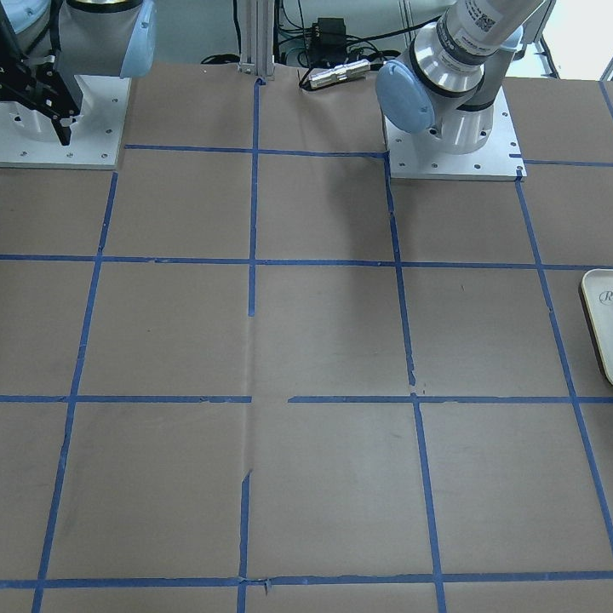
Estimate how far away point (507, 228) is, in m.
1.036
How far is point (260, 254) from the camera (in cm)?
97.7
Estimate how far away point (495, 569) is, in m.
0.753
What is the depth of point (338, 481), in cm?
80.1
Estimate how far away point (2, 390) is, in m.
0.840
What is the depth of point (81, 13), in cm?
88.4
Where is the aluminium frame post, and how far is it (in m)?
(256, 16), 1.085 m
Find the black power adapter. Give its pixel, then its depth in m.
(331, 31), 2.273 m
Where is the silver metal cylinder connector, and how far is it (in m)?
(355, 70), 1.194 m
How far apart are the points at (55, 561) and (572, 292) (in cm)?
85.6
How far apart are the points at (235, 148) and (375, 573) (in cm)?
74.9
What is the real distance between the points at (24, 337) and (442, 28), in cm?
74.3
